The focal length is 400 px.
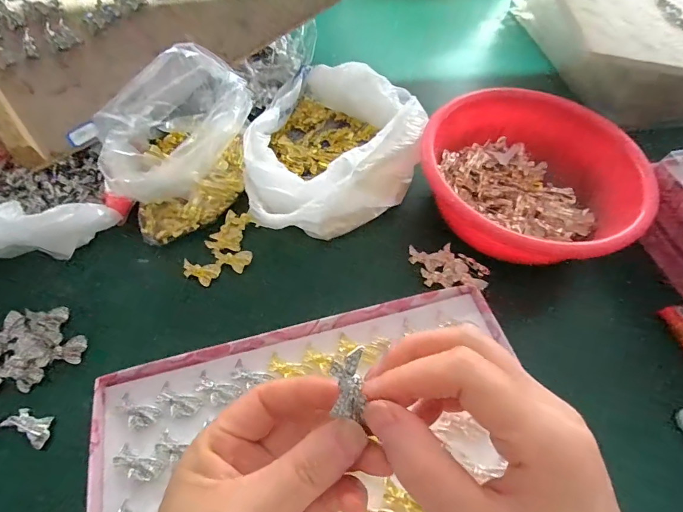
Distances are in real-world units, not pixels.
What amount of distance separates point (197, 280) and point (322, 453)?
22.1 cm

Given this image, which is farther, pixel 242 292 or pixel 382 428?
pixel 242 292

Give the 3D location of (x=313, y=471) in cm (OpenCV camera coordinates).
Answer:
(-1.1, 8.3, 15.5)

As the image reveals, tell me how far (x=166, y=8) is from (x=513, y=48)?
489 millimetres

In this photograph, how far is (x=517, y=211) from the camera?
1.218 ft

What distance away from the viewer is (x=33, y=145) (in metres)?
0.34

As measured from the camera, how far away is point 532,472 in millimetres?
132

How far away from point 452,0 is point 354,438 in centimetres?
77.3

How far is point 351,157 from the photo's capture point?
1.139 ft

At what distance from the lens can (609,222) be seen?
360 millimetres

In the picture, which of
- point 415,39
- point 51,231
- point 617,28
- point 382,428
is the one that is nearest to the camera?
point 382,428

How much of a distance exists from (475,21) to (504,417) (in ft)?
2.46

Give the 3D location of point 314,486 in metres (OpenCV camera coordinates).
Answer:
(-0.010, 0.089, 0.154)

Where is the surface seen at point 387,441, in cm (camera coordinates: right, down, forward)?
(1.7, 7.0, 15.0)

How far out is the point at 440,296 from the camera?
1.068 ft

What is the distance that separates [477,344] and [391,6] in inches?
27.76

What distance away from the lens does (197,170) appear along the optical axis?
1.104 feet

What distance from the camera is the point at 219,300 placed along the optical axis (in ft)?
1.11

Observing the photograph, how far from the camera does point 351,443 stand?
158 millimetres

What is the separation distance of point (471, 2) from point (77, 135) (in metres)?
0.67

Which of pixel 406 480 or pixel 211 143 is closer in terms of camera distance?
pixel 406 480

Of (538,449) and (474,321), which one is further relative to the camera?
(474,321)

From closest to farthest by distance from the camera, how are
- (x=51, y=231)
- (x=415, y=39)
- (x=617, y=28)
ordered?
(x=51, y=231)
(x=617, y=28)
(x=415, y=39)
